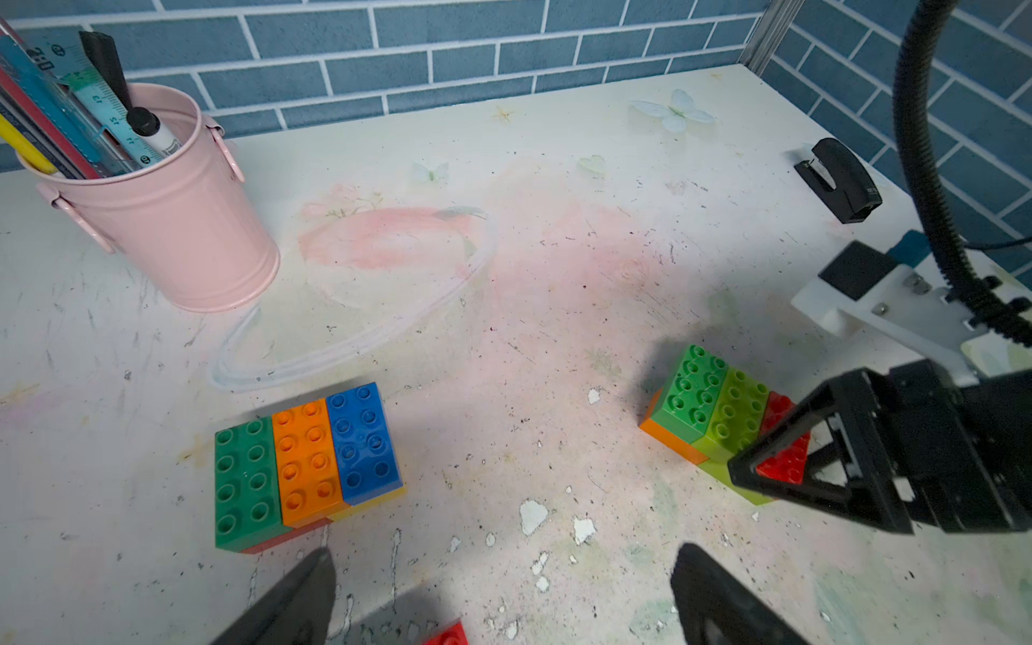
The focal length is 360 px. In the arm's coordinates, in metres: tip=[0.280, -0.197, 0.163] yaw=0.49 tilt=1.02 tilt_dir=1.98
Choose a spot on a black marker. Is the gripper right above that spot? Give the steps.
Black marker: pixel (151, 126)
Spot straight below the gripper: (474, 567)
Gap right in the image ≈ -0.194 m
Gap up in the image ≈ 0.199 m
Image right, in the arm's axes = (cos(yaw), sin(yaw)) = (cos(0.49), sin(0.49)) = (0.882, 0.471)
Image up, in the arm's axes = (-sin(yaw), cos(yaw)) = (-0.471, 0.882)
Move = gap right × image right + gap up × image up = -0.194 × (0.882, 0.471) + 0.199 × (-0.471, 0.882) = (-0.265, 0.084) m
Target = tip + move = (0.280, -0.197) + (-0.265, 0.084) = (0.015, -0.113) m
Distance to move = √((-0.265)² + 0.084²) = 0.278 m
Lined up (within 0.02 m)? 0.278 ≥ 0.02, so no
